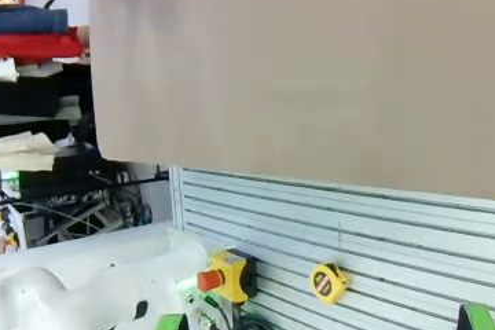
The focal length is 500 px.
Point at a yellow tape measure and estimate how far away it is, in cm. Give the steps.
Position in the image: (326, 278)
Edges: (314, 268), (340, 295)
Size in the image = √((340 − 314)² + (295 − 268)²) = 37 px
Actual size ≈ 5.9 cm
Distance = focal length × actual size ÷ size in the image = 500 × 5.9 ÷ 37 = 79.7 cm
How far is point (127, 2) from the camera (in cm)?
85.3
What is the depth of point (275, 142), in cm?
60.2
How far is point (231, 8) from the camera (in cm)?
62.9
